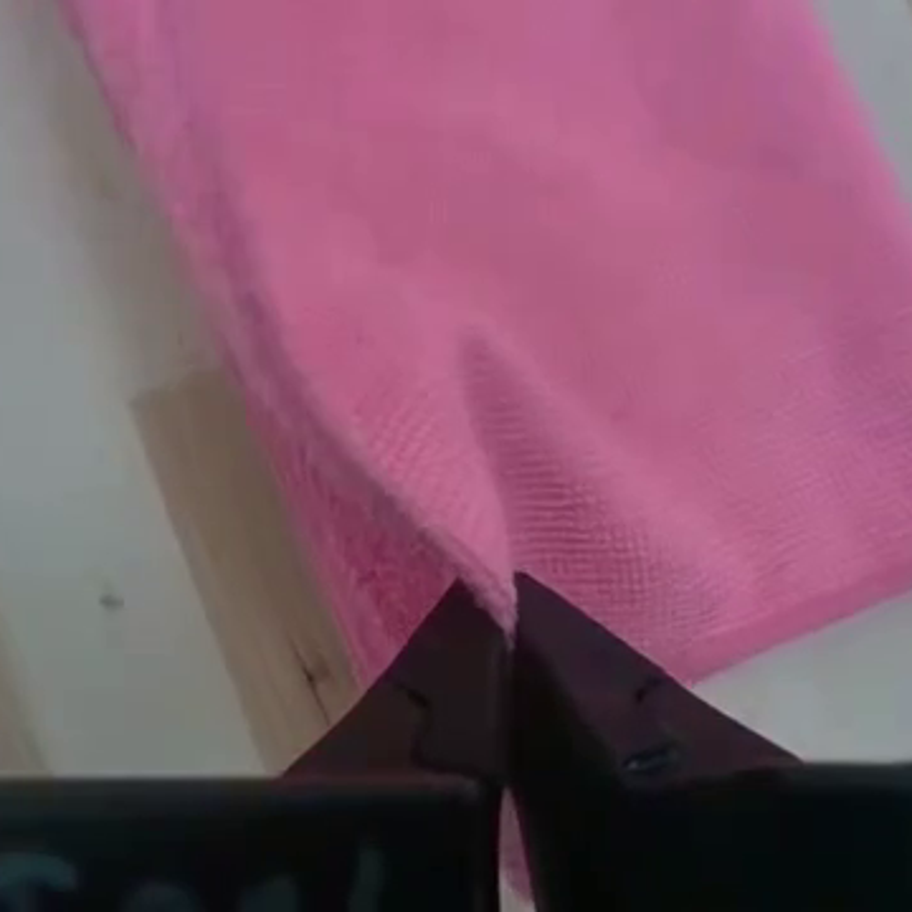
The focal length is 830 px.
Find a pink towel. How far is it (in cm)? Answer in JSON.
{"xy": [596, 338], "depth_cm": 15.0}
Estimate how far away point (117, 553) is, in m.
0.146
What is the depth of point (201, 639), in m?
0.146
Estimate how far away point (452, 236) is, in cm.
14.9
